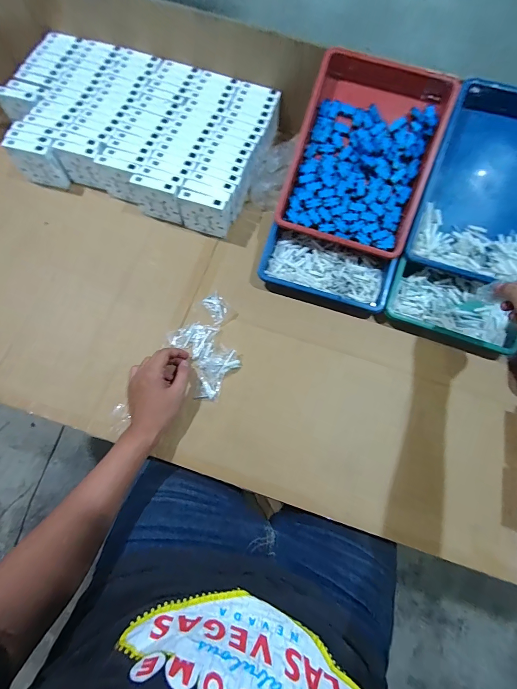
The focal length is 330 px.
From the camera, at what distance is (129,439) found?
0.477 m

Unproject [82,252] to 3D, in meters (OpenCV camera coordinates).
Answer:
(-0.357, -0.187, 0.671)

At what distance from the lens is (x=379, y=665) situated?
429 mm

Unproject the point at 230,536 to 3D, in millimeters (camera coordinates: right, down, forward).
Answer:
(-39, 261, 449)

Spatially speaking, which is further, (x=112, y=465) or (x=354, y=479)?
(x=354, y=479)

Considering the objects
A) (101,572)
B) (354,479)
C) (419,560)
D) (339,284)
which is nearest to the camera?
(101,572)

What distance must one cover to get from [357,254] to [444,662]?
1310 millimetres

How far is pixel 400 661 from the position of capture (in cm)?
107.6

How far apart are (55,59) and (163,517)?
924 mm

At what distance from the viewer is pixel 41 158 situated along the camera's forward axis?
62.4 centimetres

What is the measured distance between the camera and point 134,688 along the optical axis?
24.3cm

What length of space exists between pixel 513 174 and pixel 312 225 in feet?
1.196

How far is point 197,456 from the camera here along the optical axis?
549 millimetres

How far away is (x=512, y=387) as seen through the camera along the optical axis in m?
0.581

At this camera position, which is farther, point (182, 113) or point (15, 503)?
point (15, 503)

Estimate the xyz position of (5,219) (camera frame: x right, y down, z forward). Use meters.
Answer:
(-0.515, -0.254, 0.673)

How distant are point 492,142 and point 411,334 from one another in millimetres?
368

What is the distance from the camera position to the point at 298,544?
0.474m

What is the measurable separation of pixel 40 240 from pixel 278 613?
0.745 meters

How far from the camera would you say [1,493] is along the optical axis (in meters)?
1.177

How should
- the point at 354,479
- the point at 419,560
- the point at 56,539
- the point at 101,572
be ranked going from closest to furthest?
the point at 56,539 < the point at 101,572 < the point at 354,479 < the point at 419,560

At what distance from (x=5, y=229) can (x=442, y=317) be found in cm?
86.7

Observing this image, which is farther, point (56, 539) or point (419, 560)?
point (419, 560)
